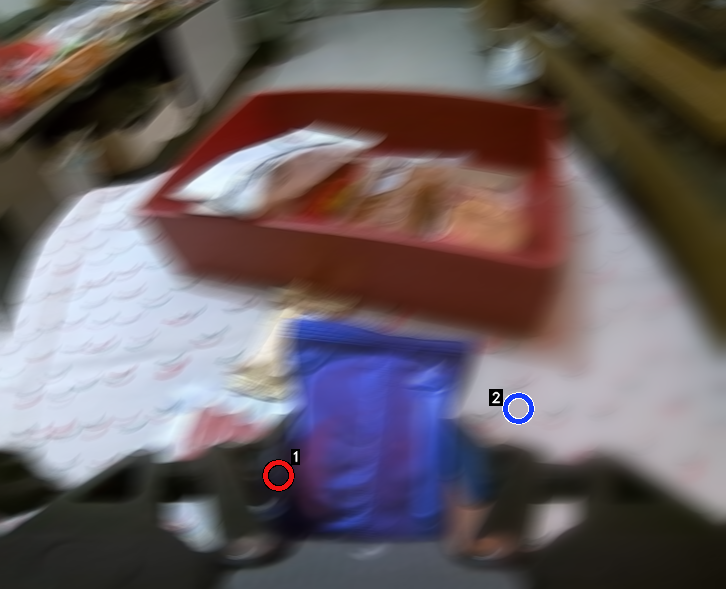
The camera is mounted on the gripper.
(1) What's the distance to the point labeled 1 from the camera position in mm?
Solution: 97 millimeters.
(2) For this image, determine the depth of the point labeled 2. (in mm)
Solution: 217 millimeters.
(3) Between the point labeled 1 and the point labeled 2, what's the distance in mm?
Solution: 164 millimeters.
